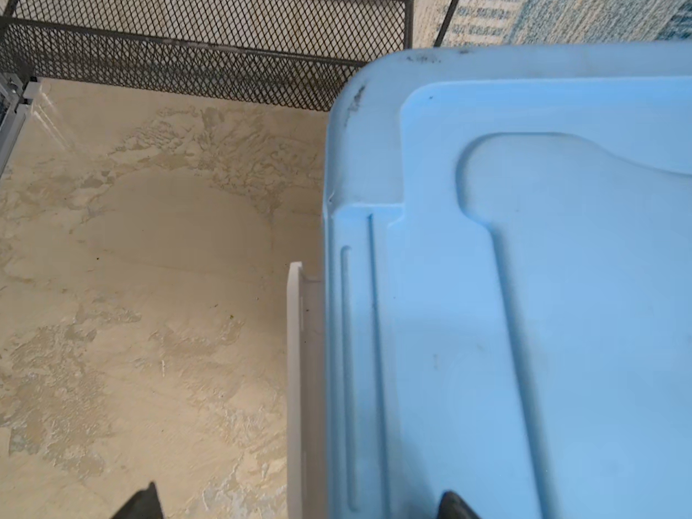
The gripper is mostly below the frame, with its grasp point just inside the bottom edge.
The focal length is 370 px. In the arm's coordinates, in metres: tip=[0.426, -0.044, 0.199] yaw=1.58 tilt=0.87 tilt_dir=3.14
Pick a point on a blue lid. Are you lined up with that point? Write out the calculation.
Blue lid: at (576, 202)
Where the gripper would land if lowered vertically: (291, 506)
Error right in the image ≈ 0.101 m
Error up in the image ≈ 0.091 m
Image right, in the arm's axes = (cos(yaw), sin(yaw)) = (cos(1.58), sin(1.58)) = (-0.009, 1.000)
Image up, in the arm's axes = (-sin(yaw), cos(yaw)) = (-1.000, -0.009)
Move = error right * image right + error up * image up = 0.101 * (-0.009, 1.000) + 0.091 * (-1.000, -0.009) = (-0.092, 0.100) m
Goal = tip + move = (0.426, -0.044) + (-0.092, 0.100) = (0.334, 0.056) m
Distance to move = sqrt((-0.092)^2 + 0.100^2) = 0.136 m
Lined up (within 0.02 m)? 0.136 >= 0.02, so no
